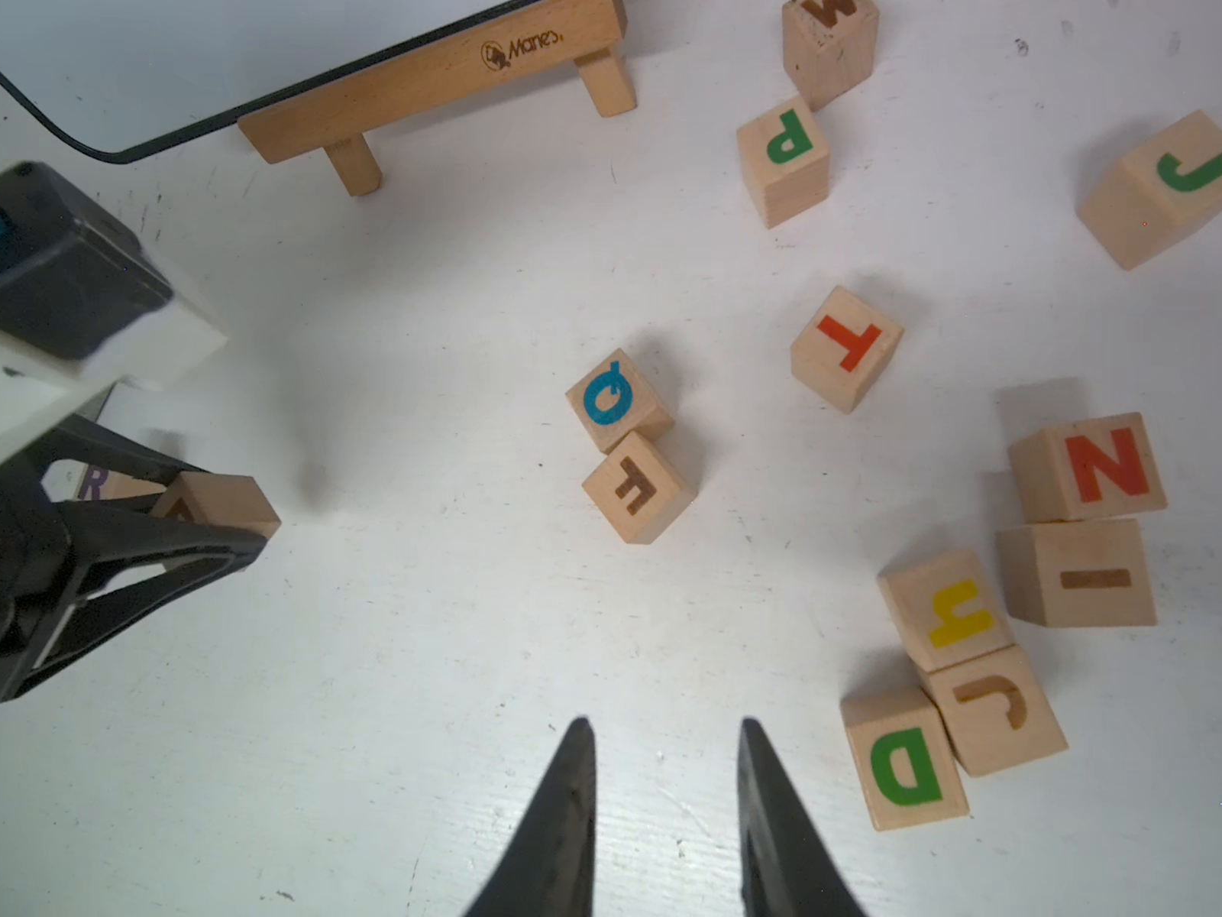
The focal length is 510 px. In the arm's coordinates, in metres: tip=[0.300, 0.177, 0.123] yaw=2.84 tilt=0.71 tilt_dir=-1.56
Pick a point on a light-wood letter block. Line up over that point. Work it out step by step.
Light-wood letter block: pixel (893, 724)
Going straight down, the gripper lands at: (742, 654)
Gap right in the picture ≈ 0.051 m
Gap up in the picture ≈ -0.013 m
Picture right, in the arm's axes = (cos(yaw), sin(yaw)) = (cos(2.84), sin(2.84)) = (-0.955, 0.297)
Picture up, in the arm's axes = (-sin(yaw), cos(yaw)) = (-0.297, -0.955)
Move = gap right * picture right + gap up * picture up = 0.051 * (-0.955, 0.297) + (-0.013) * (-0.297, -0.955) = (-0.045, 0.028) m
Target = tip + move = (0.300, 0.177) + (-0.045, 0.028) = (0.255, 0.205) m
Distance to move = sqrt((-0.045)^2 + 0.028^2) = 0.053 m
Already lined up (within 0.02 m)? 0.053 >= 0.02, so no
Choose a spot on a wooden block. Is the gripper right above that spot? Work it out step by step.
Wooden block: pixel (1168, 186)
Going straight down, the gripper lands at: (742, 654)
Gap right in the picture ≈ 0.148 m
Gap up in the picture ≈ 0.149 m
Picture right, in the arm's axes = (cos(yaw), sin(yaw)) = (cos(2.84), sin(2.84)) = (-0.955, 0.297)
Picture up, in the arm's axes = (-sin(yaw), cos(yaw)) = (-0.297, -0.955)
Move = gap right * picture right + gap up * picture up = 0.148 * (-0.955, 0.297) + 0.149 * (-0.297, -0.955) = (-0.186, -0.098) m
Target = tip + move = (0.300, 0.177) + (-0.186, -0.098) = (0.114, 0.079) m
Distance to move = sqrt((-0.186)^2 + (-0.098)^2) = 0.210 m
Lined up (within 0.02 m)? 0.210 >= 0.02, so no
